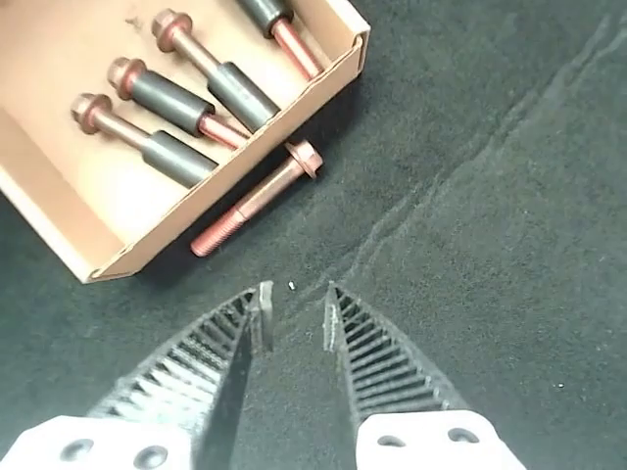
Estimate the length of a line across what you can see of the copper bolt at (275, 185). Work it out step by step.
True span: about 6.0 cm
Edge pixels: (216, 247), (312, 148)
Apparent span = sqrt((312 - 216)^2 + (247 - 148)^2) = 138 px
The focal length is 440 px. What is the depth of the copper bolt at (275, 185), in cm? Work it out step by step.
Depth = focal length * true span / apparent span = 440 * 6.0 / 138 = 19.1 cm
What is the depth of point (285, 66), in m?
0.190
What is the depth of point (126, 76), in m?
0.183
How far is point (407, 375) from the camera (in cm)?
9.2
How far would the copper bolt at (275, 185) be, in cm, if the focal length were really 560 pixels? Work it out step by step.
Depth = focal length * true span / apparent span = 560 * 6.0 / 138 = 24.3 cm
